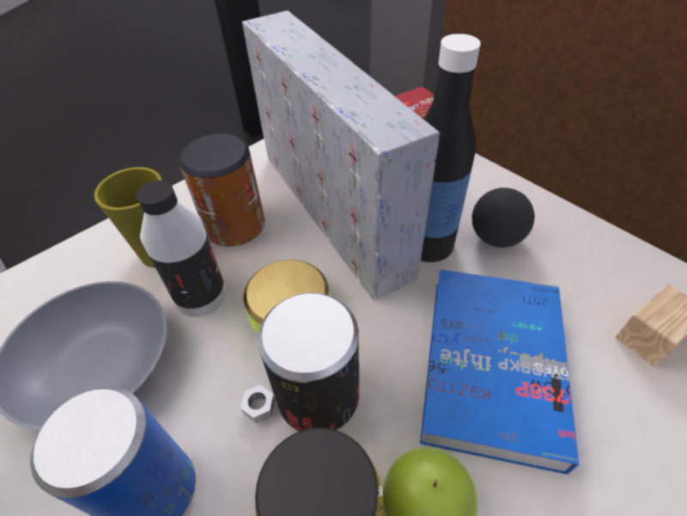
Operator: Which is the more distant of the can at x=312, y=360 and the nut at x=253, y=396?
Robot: The nut, by depth.
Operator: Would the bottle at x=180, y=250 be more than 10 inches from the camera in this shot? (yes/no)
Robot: Yes.
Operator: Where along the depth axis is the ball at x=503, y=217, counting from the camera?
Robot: 18.7 inches from the camera.
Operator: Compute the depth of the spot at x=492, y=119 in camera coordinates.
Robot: 34.3 inches from the camera.
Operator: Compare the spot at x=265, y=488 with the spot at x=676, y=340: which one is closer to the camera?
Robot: The closer one is the spot at x=265, y=488.
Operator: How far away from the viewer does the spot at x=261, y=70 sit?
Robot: Estimated at 20.1 inches.
